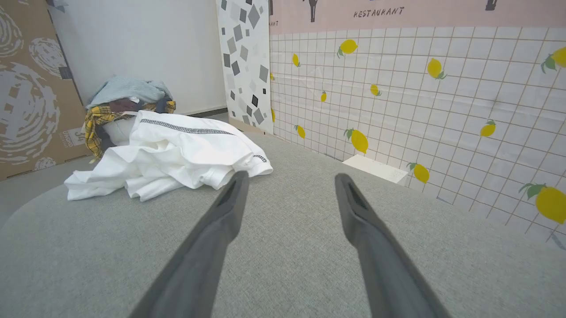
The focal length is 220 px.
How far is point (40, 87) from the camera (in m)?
1.029
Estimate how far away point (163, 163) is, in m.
0.316
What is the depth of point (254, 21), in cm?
111.9
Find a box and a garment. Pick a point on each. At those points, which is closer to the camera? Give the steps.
Box: at (42, 111), depth ≈ 105.9 cm
Garment: at (187, 151), depth ≈ 31.4 cm
Depths: 31.4 < 105.9
Answer: garment
